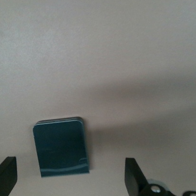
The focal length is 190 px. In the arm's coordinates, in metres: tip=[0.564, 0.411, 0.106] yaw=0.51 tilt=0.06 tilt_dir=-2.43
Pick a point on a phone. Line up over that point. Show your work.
Phone: pixel (61, 147)
Where the gripper would land: (80, 129)
Offset right in the picture ≈ -0.027 m
Offset up in the picture ≈ -0.026 m
Picture right, in the arm's axes = (cos(yaw), sin(yaw)) = (cos(0.51), sin(0.51)) = (0.873, 0.488)
Picture up, in the arm's axes = (-sin(yaw), cos(yaw)) = (-0.488, 0.873)
Move = offset right × picture right + offset up × picture up = -0.027 × (0.873, 0.488) + (-0.026) × (-0.488, 0.873) = (-0.011, -0.036) m
Target = tip + move = (0.564, 0.411) + (-0.011, -0.036) = (0.553, 0.375) m
Distance to move = √((-0.011)² + (-0.036)²) = 0.038 m
Lined up to begin with (within 0.02 m)? 0.038 ≥ 0.02, so no
